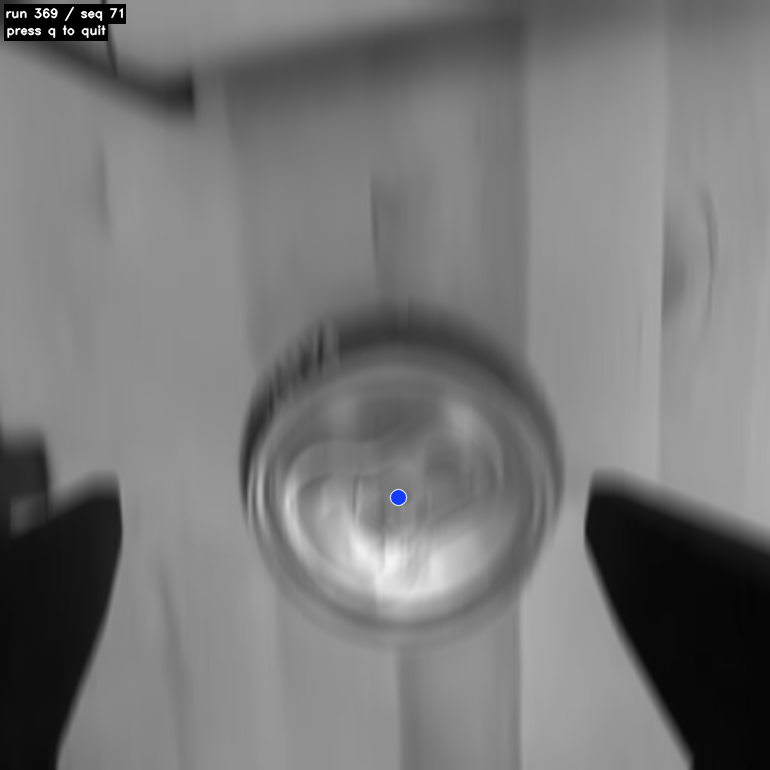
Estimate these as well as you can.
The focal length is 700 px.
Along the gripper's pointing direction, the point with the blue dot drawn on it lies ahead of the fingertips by 1 cm.
